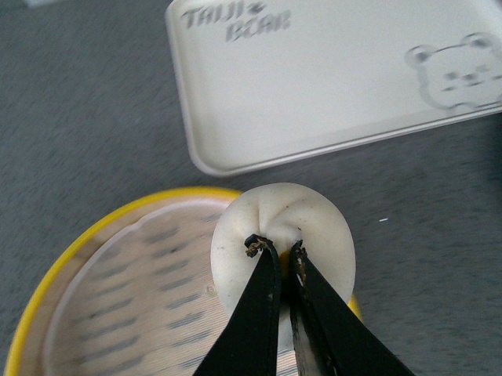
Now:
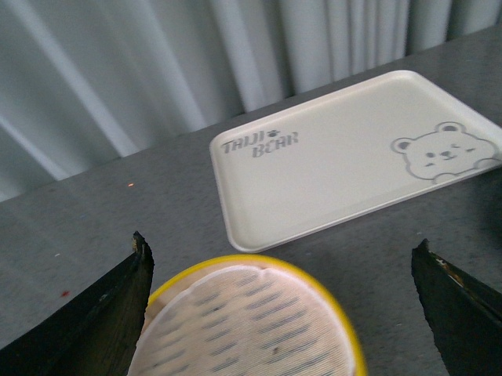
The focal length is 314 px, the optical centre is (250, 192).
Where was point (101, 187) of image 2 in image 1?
[1, 48]
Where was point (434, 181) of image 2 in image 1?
[450, 112]
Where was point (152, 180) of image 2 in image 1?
[81, 51]
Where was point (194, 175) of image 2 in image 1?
[143, 53]
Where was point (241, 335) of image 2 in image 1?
[206, 287]
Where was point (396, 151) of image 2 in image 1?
[412, 64]
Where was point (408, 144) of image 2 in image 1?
[427, 56]
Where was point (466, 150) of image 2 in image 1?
[493, 77]
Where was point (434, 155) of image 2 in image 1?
[455, 77]
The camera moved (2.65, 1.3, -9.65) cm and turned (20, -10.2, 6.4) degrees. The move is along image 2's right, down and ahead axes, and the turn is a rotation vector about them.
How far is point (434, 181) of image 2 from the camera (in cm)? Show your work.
Same point in image 1: (450, 112)
Lens distortion: small
Without the rotation = (450, 112) rotated by (-20, 10.2, -6.4) degrees = (523, 193)
Shift in x = 523 - 434 = 89 px
Pixels from centre = 523 - 250 = 273 px
Depth = (focal length * move right - pixels from centre * move ahead) / shift = (314 * 2.65 - 273 * (-9.65)) / 89 = (832.1 - (-2634.45)) / 89 = 3466.55 / 89 = 39.0 cm
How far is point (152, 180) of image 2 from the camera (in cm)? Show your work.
Same point in image 1: (81, 51)
Lens distortion: small
Without the rotation = (81, 51) rotated by (-20, 10.2, -6.4) degrees = (150, 188)
Shift in y = 188 - 180 = 8 px, too small to triangulate
Depth by eye ≈ 55.0 cm
